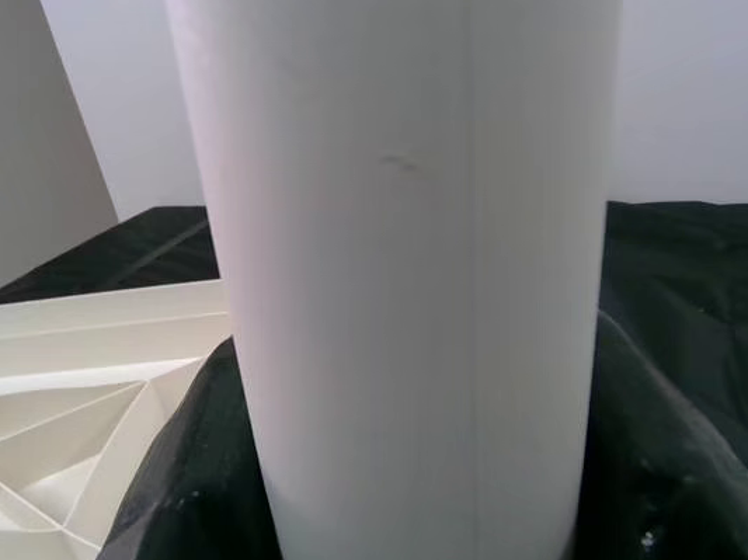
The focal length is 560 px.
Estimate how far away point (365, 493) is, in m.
0.055
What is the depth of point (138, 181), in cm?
84.3
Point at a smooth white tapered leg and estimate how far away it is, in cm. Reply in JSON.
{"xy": [399, 98], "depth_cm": 5.2}
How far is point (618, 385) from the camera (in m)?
0.062
